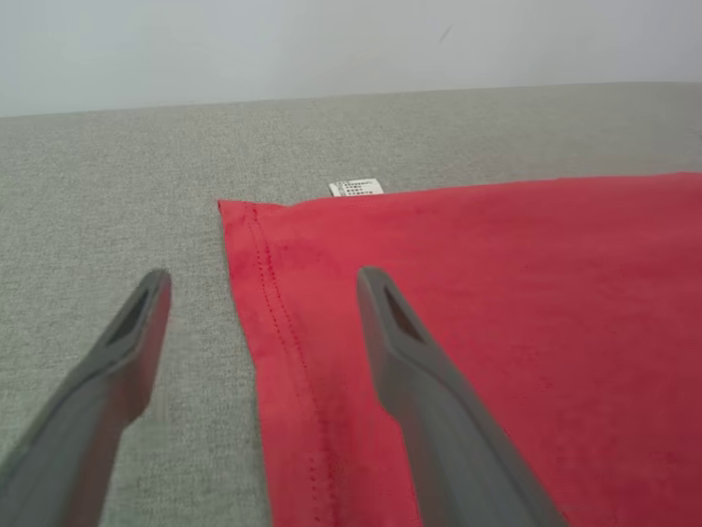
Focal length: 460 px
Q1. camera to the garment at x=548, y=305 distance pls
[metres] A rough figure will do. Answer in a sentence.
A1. Seen from the camera, the garment at x=548, y=305 lies at a depth of 0.19m.

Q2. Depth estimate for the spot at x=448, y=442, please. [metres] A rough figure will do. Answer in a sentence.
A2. The camera is separated from the spot at x=448, y=442 by 0.07m.

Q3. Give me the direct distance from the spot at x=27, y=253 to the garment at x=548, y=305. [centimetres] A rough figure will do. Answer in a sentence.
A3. Between the spot at x=27, y=253 and the garment at x=548, y=305, the distance is 22cm.

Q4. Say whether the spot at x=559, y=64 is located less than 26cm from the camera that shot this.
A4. No

